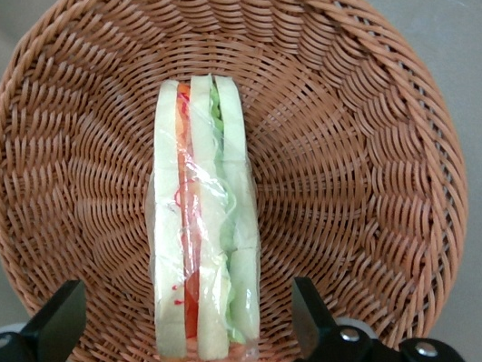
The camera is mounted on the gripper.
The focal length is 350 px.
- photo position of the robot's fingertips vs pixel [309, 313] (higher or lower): higher
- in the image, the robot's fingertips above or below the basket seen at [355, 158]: below
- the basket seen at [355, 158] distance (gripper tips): 5.2 inches
